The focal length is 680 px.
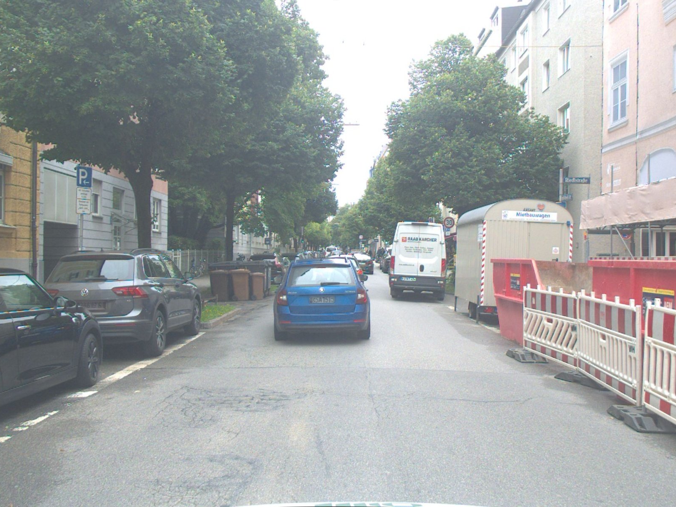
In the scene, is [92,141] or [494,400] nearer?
[494,400]

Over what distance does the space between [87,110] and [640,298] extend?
10135 mm

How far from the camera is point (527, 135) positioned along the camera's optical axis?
98.0 ft

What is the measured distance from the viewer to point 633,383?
23.4 ft

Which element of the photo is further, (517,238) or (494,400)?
(517,238)

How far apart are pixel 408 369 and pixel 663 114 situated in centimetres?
1358

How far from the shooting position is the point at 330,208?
68.1 meters

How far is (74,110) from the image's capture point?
1358 cm

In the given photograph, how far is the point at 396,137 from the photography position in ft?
106

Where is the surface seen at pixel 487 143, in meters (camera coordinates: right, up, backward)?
(6.38, 4.46, -29.19)

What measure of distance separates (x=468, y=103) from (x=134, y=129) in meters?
17.5

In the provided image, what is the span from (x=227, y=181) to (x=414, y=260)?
29.7ft

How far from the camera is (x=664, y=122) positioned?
18.8 meters

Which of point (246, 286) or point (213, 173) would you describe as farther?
point (213, 173)

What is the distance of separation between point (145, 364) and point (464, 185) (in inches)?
805

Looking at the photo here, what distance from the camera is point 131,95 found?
510 inches

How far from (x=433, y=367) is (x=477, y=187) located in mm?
19586

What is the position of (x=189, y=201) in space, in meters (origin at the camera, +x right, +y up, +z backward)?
(-10.06, 3.36, -46.28)

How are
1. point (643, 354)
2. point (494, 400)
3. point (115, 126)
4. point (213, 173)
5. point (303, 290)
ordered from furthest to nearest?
point (213, 173), point (115, 126), point (303, 290), point (494, 400), point (643, 354)

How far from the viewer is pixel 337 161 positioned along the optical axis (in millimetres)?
28242

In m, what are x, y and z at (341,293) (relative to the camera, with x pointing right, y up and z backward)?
(0.05, -0.62, -11.36)

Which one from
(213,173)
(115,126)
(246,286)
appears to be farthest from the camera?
(213,173)

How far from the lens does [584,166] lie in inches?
1148
